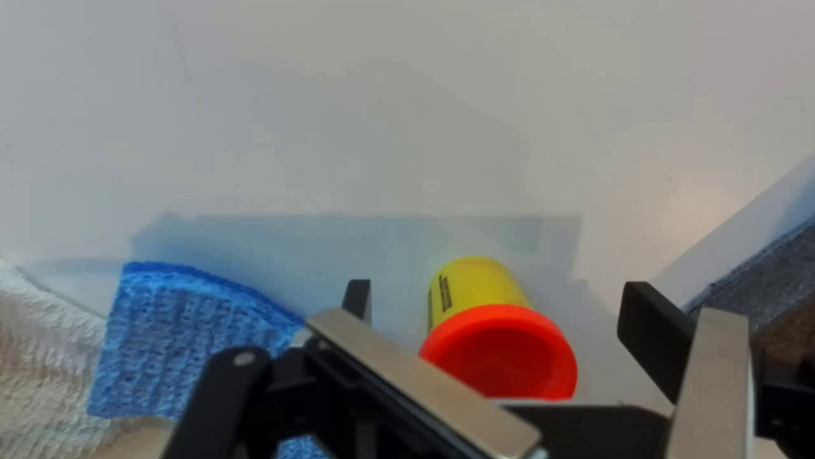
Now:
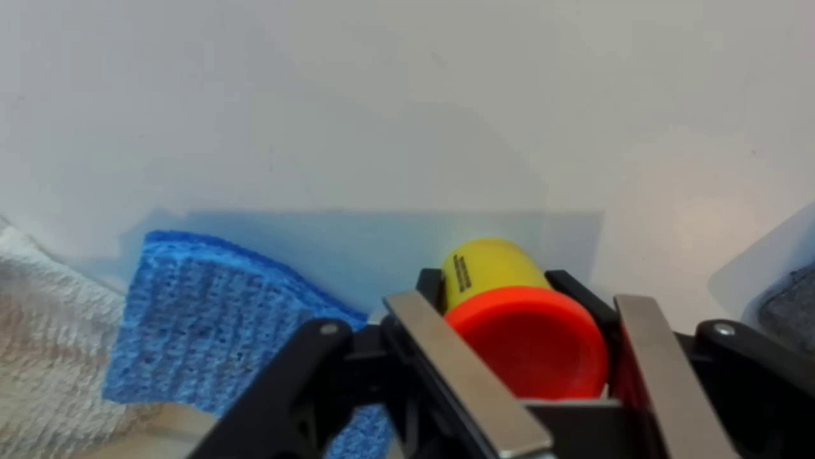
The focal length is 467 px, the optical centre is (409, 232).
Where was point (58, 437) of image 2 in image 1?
[48, 450]
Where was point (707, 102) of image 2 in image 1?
[624, 137]
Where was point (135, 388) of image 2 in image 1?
[117, 404]
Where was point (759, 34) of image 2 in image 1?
[665, 78]
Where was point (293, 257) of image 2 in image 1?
[261, 280]
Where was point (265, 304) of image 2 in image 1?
[234, 325]
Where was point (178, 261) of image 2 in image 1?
[153, 290]
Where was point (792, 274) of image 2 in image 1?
[712, 285]
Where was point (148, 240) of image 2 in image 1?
[125, 270]
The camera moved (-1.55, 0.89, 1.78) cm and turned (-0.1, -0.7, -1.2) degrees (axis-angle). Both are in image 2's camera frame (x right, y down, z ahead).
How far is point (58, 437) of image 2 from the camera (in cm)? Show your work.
Same point in image 1: (48, 450)
Lens distortion: small
With the camera's turn undone = (48, 450) rotated by (0.1, 0.7, 1.2) degrees = (53, 440)
Parallax in x = 53 - 58 = -5 px, too small to triangulate
Estimated depth ≈ 18.7 cm
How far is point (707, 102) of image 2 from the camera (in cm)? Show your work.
Same point in image 1: (624, 137)
Lens distortion: small
With the camera's turn undone = (624, 137) rotated by (0.1, 0.7, 1.2) degrees = (633, 140)
Parallax in x = 633 - 707 = -74 px
Pixels from centre = 633 - 409 = 224 px
Depth = (focal length · move right - pixels from centre · move ahead) / parallax = (467 · (-1.55) - 224 · 1.78) / (-74) = (-723.85 - 398.72) / (-74) = -1122.57 / (-74) = 15.2 cm
